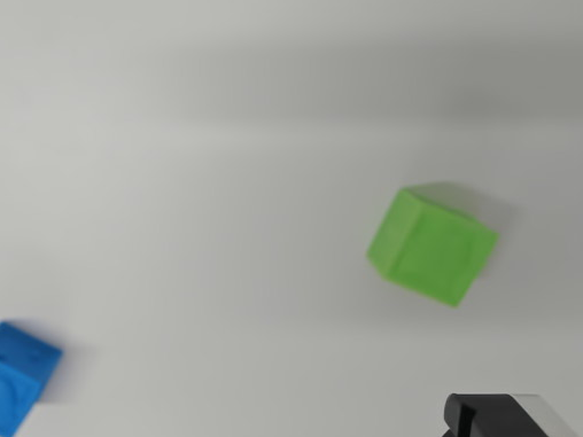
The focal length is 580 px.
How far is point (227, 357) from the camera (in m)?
0.456
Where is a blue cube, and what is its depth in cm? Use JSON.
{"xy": [10, 366], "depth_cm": 41.0}
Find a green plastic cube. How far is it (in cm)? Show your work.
Pixel: (430, 248)
Opposite edges: (382, 224), (479, 272)
Span in the image = √((479 - 382)² + (272 - 224)²) = 108 px
Actual span ≈ 7.0 cm
Distance from the camera = focal length × actual span / span in the image = 580 × 7.0 / 108 = 37.6 cm
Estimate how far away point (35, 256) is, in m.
0.438
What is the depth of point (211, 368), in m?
0.459
